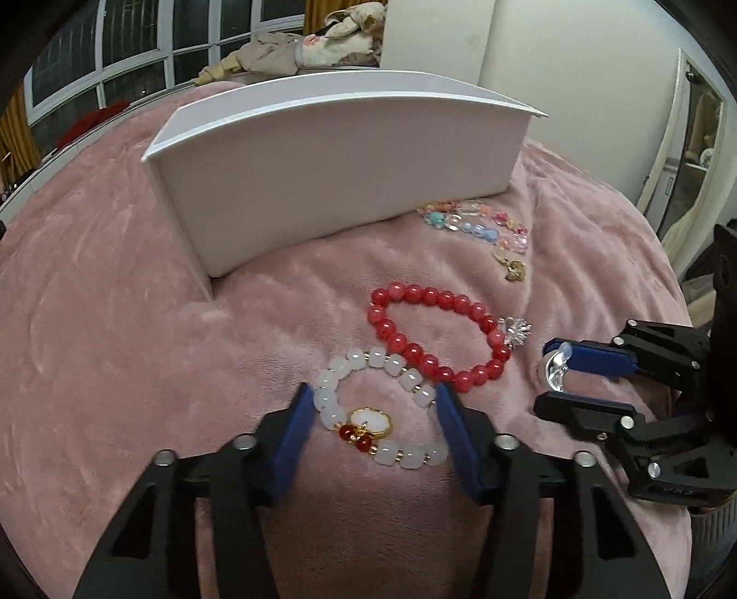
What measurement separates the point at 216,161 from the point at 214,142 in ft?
0.035

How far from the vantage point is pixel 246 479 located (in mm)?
61

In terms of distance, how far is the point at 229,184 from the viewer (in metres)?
0.120

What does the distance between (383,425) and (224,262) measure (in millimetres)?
132

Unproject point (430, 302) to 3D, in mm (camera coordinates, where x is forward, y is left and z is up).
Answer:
(152, -32, 8)

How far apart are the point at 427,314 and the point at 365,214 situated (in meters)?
0.086

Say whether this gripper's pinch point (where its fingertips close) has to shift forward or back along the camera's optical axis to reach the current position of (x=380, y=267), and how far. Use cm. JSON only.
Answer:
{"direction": "forward", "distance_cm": 3.0}

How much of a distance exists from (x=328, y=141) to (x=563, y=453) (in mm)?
192

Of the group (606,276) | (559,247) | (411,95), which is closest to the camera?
(411,95)

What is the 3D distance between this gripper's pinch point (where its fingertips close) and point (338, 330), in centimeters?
3.3

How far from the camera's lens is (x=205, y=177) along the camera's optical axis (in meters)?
0.108

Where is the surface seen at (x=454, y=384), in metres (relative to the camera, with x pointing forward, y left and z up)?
(0.125, -0.039, -0.031)

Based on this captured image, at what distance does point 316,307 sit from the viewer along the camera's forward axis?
14.4 cm

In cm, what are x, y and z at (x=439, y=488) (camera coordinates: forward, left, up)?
(9.3, -2.7, -6.6)

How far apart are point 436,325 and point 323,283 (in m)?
0.065

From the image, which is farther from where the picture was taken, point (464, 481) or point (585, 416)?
point (585, 416)

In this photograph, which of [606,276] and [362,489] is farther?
[606,276]

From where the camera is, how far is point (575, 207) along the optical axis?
240mm

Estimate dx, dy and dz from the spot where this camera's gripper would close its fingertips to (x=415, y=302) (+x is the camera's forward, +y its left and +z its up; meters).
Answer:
(0.022, -0.024, 0.043)

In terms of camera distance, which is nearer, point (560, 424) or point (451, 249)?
point (560, 424)

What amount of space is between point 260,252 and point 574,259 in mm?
229

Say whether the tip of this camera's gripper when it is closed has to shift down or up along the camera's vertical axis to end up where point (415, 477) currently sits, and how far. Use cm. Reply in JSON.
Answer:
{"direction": "down", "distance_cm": 2.7}

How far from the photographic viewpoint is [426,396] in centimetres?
12.1

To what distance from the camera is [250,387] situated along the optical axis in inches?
4.45

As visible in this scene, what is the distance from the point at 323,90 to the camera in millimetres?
218

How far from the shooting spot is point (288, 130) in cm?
11.1

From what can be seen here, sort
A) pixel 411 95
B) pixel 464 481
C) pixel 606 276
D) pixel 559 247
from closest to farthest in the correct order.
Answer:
pixel 464 481 → pixel 411 95 → pixel 606 276 → pixel 559 247
